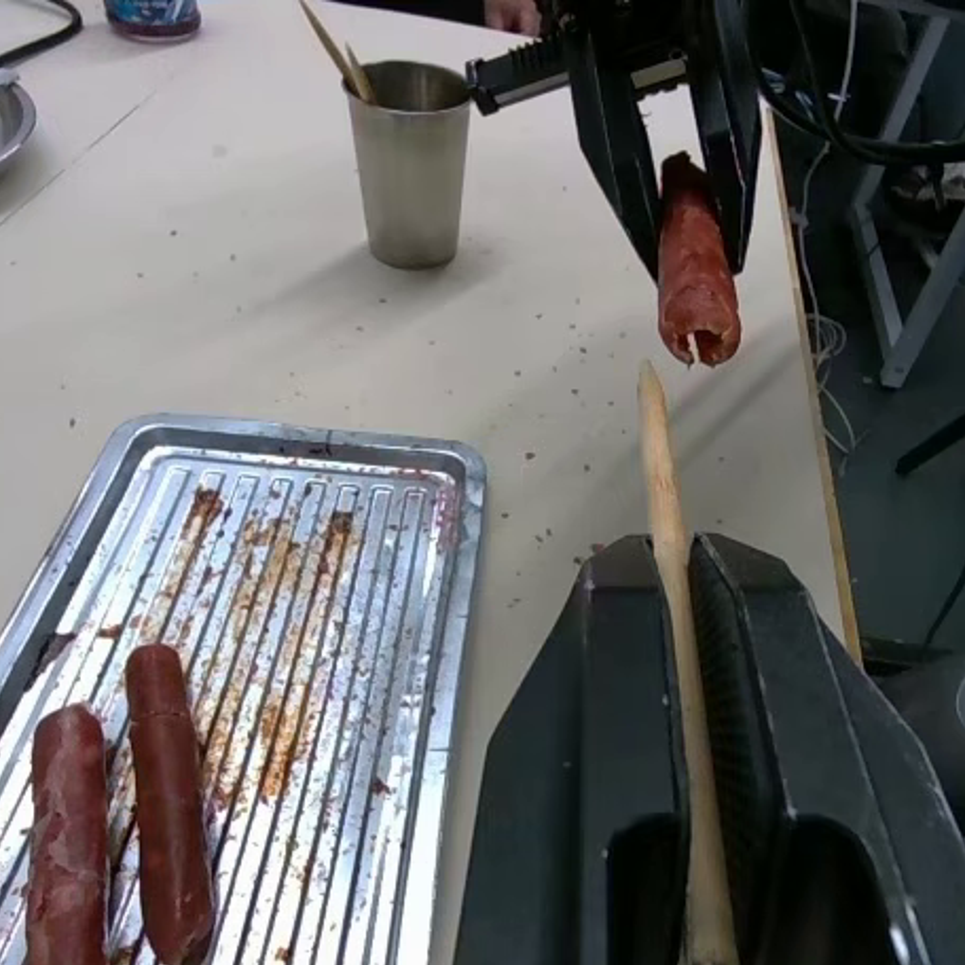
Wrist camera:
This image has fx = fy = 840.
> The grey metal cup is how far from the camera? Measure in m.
Close to 0.379 meters.
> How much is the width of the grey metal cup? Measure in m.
Somewhere near 0.050 meters.
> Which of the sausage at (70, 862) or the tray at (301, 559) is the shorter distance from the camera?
The sausage.
